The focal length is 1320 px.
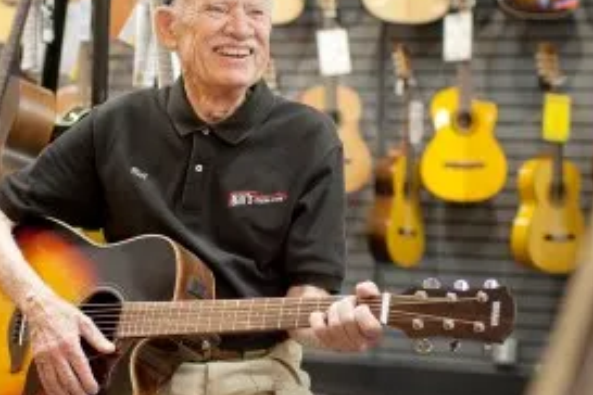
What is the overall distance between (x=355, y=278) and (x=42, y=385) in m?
3.49

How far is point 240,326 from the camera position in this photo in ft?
6.89

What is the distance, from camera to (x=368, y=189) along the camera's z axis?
5500 mm

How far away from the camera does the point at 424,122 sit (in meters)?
5.47

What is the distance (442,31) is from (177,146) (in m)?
3.33

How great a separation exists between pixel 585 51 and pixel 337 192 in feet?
10.8

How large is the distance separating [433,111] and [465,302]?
331cm

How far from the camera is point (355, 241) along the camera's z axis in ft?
18.2

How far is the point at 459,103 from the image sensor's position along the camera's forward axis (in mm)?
5231

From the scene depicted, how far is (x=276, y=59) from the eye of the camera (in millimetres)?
5637

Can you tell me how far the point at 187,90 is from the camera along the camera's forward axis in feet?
7.55

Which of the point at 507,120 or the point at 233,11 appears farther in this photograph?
the point at 507,120

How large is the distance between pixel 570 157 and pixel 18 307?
348 cm

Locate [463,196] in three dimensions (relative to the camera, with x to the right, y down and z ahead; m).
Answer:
(0.65, -0.01, 5.21)

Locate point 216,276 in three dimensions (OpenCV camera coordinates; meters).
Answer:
(-0.14, 0.13, 2.23)

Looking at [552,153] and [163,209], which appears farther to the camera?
[552,153]

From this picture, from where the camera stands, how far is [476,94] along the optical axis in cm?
541

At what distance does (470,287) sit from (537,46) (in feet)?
11.3

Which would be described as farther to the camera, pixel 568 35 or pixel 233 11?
pixel 568 35

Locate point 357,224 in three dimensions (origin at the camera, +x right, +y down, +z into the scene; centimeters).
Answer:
(25, 11, 551)

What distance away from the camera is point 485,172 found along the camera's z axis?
5.22 metres
